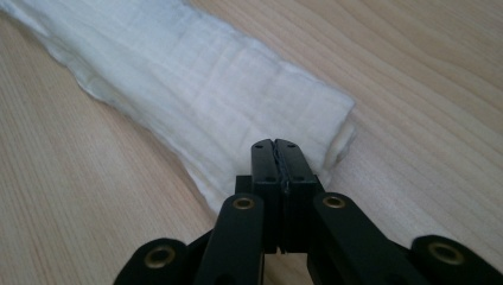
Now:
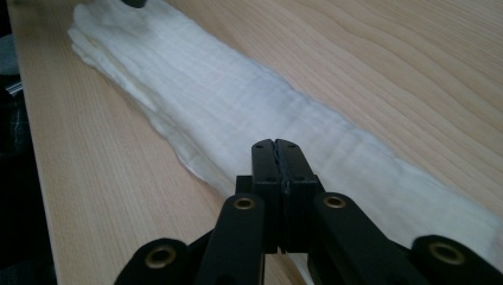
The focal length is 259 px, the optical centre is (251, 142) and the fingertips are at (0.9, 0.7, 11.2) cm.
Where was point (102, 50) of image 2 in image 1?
out of view
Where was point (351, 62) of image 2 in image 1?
out of view
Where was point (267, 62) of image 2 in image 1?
out of view
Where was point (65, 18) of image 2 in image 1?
out of view
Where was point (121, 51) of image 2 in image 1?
out of view
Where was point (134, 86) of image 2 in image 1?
[24, 12]
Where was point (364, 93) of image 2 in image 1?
[268, 11]
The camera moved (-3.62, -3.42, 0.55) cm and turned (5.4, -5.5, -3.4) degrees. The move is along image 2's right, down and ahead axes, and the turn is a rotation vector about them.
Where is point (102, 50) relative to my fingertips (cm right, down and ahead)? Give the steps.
Same point in image 1: out of view, so can't triangulate
Depth by eye ≈ 20.2 cm
Right of the camera = (x - centre x) * depth / focal length = (102 - 251) * 20.2 / 259 = -11.6 cm
Down from the camera = (y - centre y) * depth / focal length = (50 - 142) * 20.2 / 259 = -7.2 cm
From the fingertips = (right, down, depth) - fingertips = (-11.6, -7.2, 20.2) - (0.9, 0.7, 11.2) = (-12.5, -7.9, 9.0) cm
Would closing now pinch that exact spot? no
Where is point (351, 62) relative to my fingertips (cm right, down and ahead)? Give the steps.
Same point in image 1: out of view, so can't triangulate
Depth by eye ≈ 17.0 cm
Right of the camera = (x - centre x) * depth / focal length = (351 - 251) * 17.0 / 259 = 6.6 cm
Down from the camera = (y - centre y) * depth / focal length = (62 - 142) * 17.0 / 259 = -5.3 cm
From the fingertips = (right, down, depth) - fingertips = (6.6, -5.3, 17.0) - (0.9, 0.7, 11.2) = (5.7, -6.0, 5.8) cm
Would closing now pinch that exact spot? no
